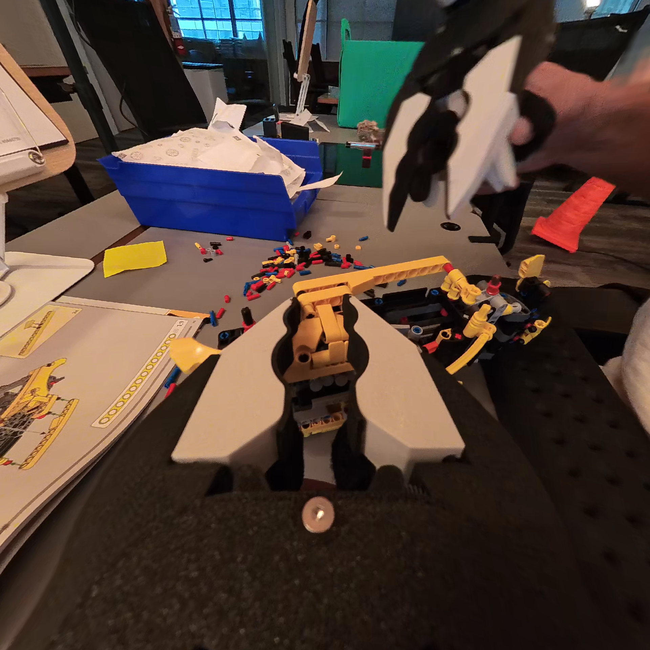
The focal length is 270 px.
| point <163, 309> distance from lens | 13 in |
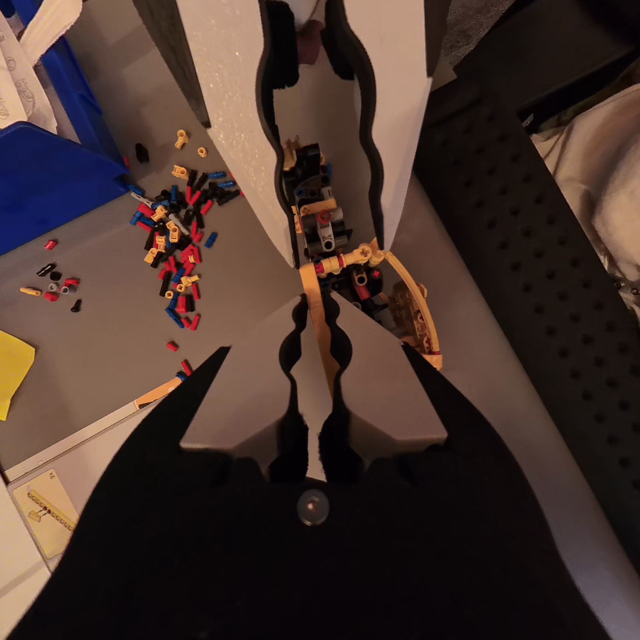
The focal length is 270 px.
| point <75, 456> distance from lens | 10 in |
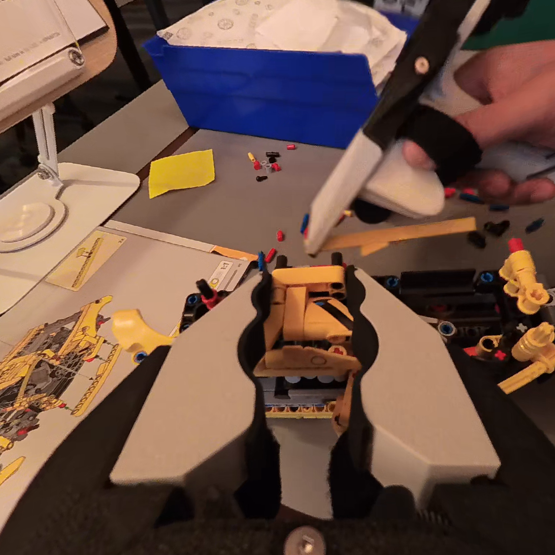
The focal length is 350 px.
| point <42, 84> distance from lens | 12 in |
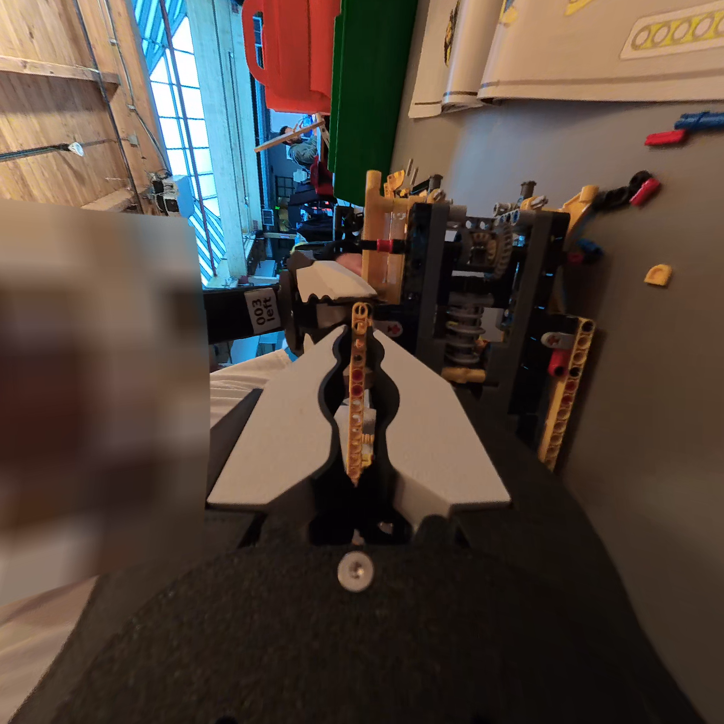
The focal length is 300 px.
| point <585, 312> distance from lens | 7 in |
